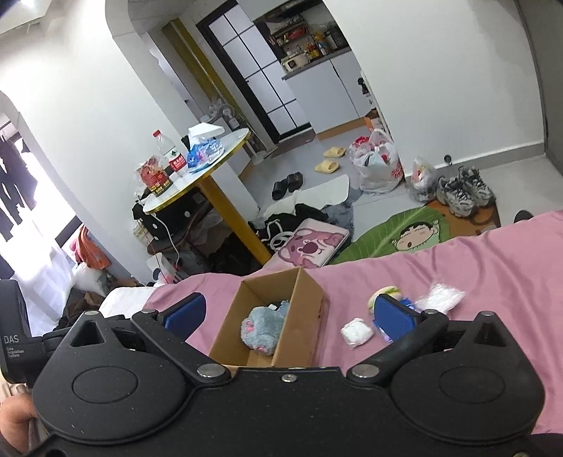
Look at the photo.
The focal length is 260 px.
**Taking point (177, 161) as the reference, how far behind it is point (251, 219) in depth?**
1.04 metres.

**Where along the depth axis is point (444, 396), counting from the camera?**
0.04 metres.

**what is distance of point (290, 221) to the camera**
1.48 metres.

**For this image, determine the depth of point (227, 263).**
1.45 metres.

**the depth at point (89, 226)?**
1.43 metres.

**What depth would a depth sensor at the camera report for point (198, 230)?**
1.73 metres.

